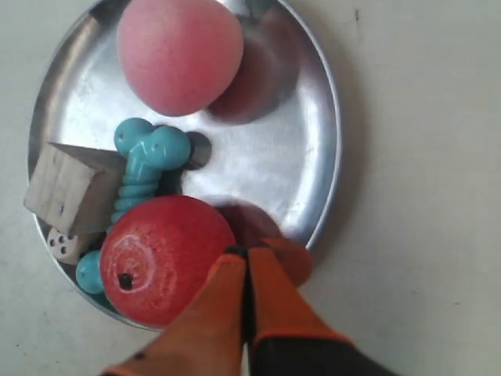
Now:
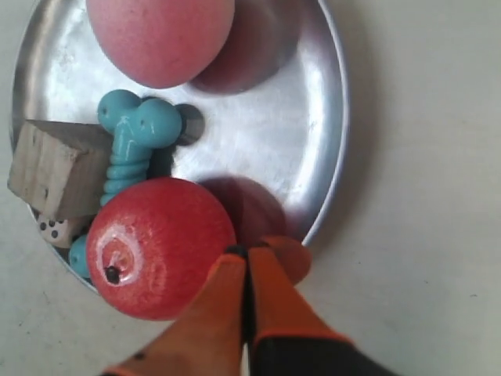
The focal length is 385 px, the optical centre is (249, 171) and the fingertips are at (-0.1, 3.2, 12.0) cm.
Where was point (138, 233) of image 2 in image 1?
[152, 241]
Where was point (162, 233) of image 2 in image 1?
[174, 241]
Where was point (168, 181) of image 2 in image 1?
[178, 197]
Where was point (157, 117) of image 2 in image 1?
[170, 141]
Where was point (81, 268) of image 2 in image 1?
[88, 282]
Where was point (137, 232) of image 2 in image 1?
[151, 240]
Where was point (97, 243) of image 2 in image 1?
[112, 251]
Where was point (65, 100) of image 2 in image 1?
[81, 127]
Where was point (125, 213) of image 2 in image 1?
[140, 223]
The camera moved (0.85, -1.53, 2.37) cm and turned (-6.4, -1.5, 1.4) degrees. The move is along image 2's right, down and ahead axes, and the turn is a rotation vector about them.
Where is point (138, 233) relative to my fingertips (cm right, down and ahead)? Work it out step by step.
In image 1: (152, 241)
Lens distortion: small
Without the rotation = (152, 241) rotated by (6.4, 1.5, -1.4) degrees = (165, 199)
Disparity in y = 199 - 233 = -34 px
Pixels from centre = 199 - 171 = 28 px
Depth = (focal length * move down - pixels from centre * move ahead) / disparity = (385 * (-1.53) - 28 * 2.37) / (-34) = (-589.05 - 66.36) / (-34) = -655.41 / (-34) = 19.3 cm
Right of the camera = (x - centre x) * depth / focal length = (138 - 249) * 19.3 / 385 = -5.6 cm
Down from the camera = (y - centre y) * depth / focal length = (233 - 171) * 19.3 / 385 = 3.1 cm
From the fingertips = (right, down, depth) - fingertips = (-5.6, 3.1, 19.3) - (-0.1, 3.2, 12.0) = (-5.5, -0.1, 7.3) cm
Is that point where the fingertips would close? no
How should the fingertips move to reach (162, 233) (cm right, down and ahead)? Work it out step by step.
In image 1: (174, 241)
Lens distortion: small
Without the rotation = (174, 241) rotated by (6.4, 1.5, -1.4) degrees = (187, 199)
Disparity in y = 199 - 233 = -34 px
Pixels from centre = 199 - 171 = 28 px
Depth = (focal length * move down - pixels from centre * move ahead) / disparity = (385 * (-1.53) - 28 * 2.37) / (-34) = (-589.05 - 66.36) / (-34) = -655.41 / (-34) = 19.3 cm
Right of the camera = (x - centre x) * depth / focal length = (162 - 249) * 19.3 / 385 = -4.4 cm
Down from the camera = (y - centre y) * depth / focal length = (233 - 171) * 19.3 / 385 = 3.1 cm
From the fingertips = (right, down, depth) - fingertips = (-4.4, 3.1, 19.3) - (-0.1, 3.2, 12.0) = (-4.3, -0.1, 7.3) cm
Is that point where the fingertips would close? no
